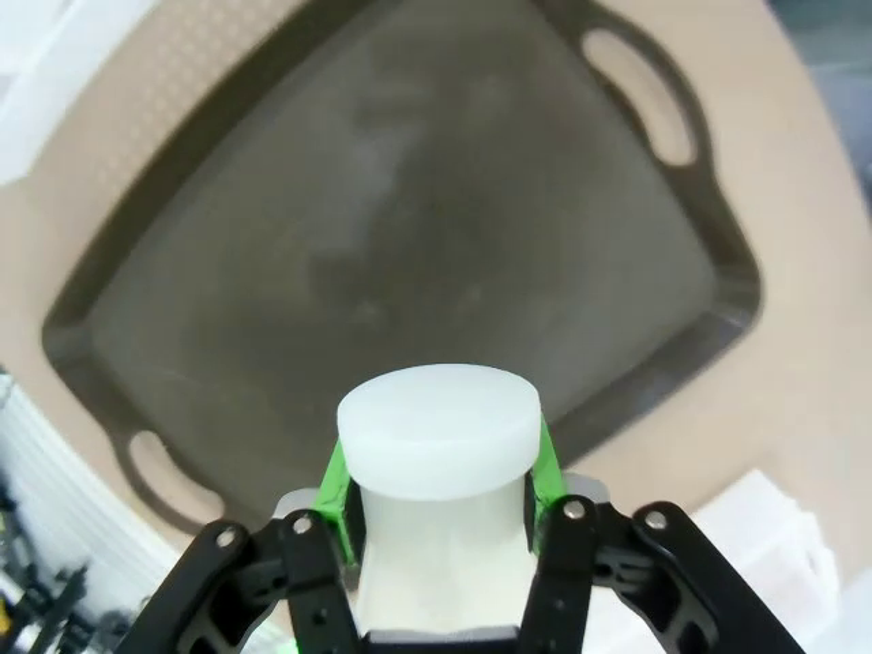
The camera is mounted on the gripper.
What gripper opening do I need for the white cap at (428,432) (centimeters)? ~4.9 cm
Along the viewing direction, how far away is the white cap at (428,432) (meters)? ~0.110 m
